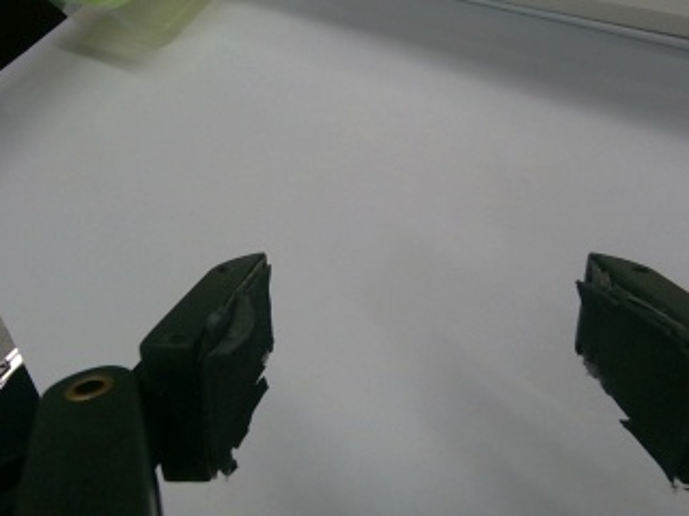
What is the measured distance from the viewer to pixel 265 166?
258 millimetres

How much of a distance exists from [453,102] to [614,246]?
0.355ft

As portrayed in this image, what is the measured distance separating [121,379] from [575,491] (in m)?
0.13

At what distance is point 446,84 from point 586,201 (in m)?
0.10

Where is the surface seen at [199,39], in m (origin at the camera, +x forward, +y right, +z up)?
(0.351, -0.105, 0.160)

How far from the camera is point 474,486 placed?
5.74 inches

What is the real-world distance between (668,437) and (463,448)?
3.61 inches

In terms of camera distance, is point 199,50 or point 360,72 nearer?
point 360,72

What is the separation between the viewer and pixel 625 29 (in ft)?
0.67

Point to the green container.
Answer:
(132, 18)

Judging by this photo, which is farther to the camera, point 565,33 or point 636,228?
point 565,33

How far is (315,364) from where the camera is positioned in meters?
0.19

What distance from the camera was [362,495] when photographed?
0.16 meters

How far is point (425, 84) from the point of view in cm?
24.2

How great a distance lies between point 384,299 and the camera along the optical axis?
191 millimetres

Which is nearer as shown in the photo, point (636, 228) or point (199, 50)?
point (636, 228)

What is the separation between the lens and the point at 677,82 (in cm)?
18.5

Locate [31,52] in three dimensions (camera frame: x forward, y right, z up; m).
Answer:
(0.444, -0.281, 0.186)
